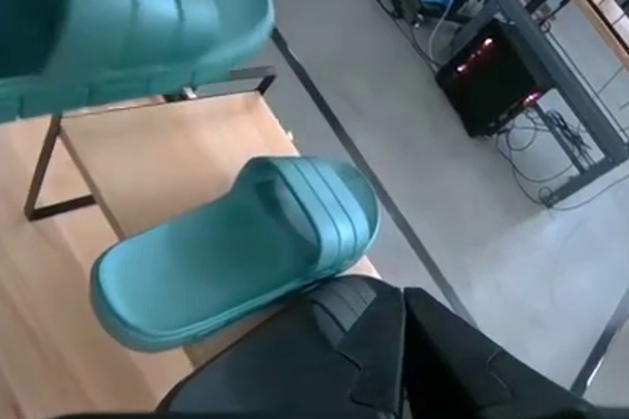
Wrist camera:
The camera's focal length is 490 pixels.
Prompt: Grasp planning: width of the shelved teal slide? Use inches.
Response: 3.7 inches

